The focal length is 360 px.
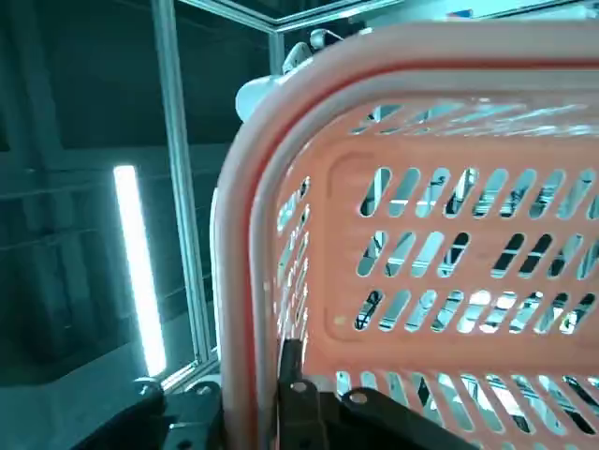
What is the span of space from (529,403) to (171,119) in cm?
100.1

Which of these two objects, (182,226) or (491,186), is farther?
(182,226)

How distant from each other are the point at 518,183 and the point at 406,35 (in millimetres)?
175

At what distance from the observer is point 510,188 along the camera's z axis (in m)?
0.215

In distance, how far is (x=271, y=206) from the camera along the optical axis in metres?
0.091

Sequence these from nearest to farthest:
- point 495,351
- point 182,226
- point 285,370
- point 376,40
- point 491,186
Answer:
point 376,40 → point 285,370 → point 491,186 → point 495,351 → point 182,226

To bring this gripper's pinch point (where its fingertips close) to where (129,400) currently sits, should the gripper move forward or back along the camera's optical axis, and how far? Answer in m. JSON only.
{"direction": "back", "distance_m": 0.056}

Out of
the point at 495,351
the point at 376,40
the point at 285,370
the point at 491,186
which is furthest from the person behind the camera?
the point at 495,351

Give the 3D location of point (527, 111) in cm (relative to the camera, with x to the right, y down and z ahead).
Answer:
(6.9, -3.5, 11.0)

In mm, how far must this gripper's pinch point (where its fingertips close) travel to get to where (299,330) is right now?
68

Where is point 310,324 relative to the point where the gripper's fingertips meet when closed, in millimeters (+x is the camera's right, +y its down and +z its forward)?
(15, 12, 90)

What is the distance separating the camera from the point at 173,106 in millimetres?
981

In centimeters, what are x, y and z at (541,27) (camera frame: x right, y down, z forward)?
(4.9, -4.1, 7.4)

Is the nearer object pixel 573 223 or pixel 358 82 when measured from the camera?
pixel 358 82

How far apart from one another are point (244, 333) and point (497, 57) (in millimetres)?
88

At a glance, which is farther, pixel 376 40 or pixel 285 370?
pixel 285 370

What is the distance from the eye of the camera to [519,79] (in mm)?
77

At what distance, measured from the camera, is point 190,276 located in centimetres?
109.3

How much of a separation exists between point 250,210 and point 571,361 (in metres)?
0.255

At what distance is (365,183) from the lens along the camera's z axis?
0.222m

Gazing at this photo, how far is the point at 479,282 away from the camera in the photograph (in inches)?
9.17

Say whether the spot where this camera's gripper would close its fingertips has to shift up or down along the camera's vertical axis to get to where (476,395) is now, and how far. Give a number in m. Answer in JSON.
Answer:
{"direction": "down", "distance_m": 0.047}

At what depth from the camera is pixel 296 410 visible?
96 millimetres

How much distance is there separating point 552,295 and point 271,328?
21.4cm

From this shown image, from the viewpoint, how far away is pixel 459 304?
238 millimetres

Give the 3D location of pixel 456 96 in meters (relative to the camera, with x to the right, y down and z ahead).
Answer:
(0.035, -0.030, 0.082)

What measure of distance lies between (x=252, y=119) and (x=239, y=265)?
3.6cm
